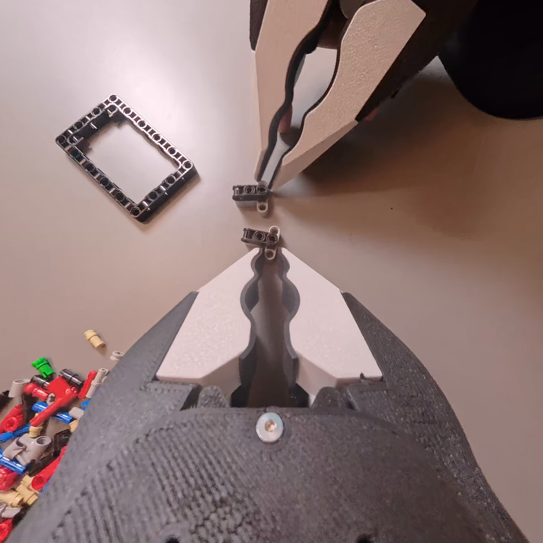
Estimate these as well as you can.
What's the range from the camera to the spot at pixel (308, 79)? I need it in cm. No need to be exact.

About 18cm

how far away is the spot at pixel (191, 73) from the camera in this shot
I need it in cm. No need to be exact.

About 18cm

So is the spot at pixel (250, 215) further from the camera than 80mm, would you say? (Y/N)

Y

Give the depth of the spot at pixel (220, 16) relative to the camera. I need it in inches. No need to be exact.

About 8in

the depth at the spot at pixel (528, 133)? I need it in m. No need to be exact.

About 0.17m

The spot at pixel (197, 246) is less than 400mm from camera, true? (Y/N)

Y

